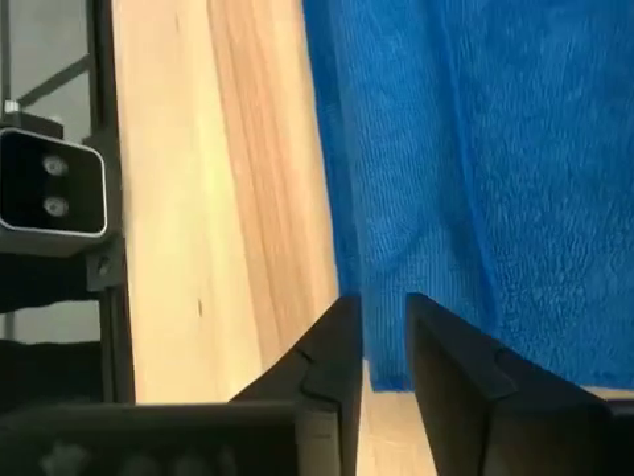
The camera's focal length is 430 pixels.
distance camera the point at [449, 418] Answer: 7.4 cm
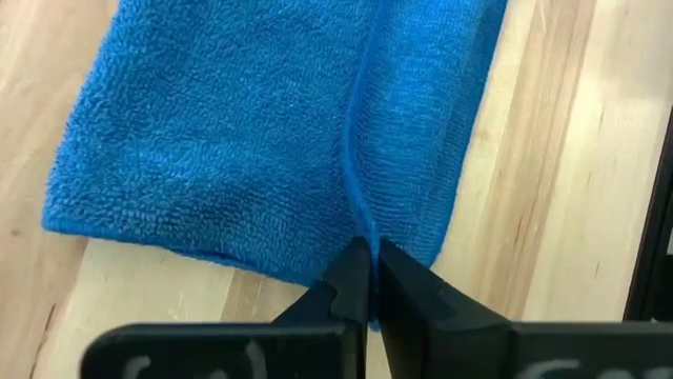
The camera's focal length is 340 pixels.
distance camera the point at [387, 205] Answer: 12.1 cm
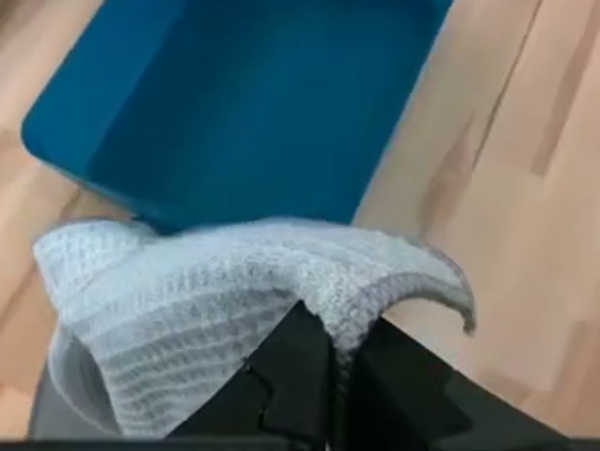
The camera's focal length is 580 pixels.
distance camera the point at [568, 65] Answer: 40.1 cm
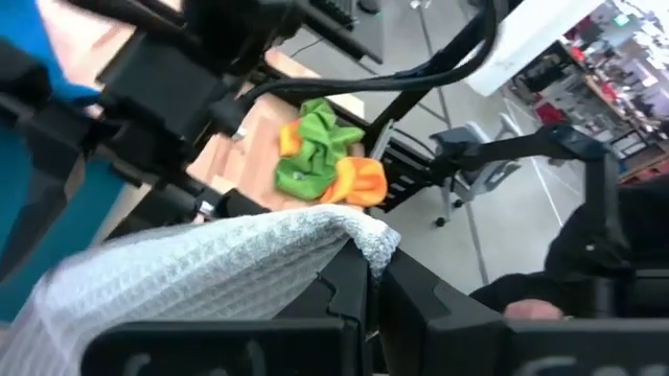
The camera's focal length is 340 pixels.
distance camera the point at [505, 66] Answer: 403.1 cm
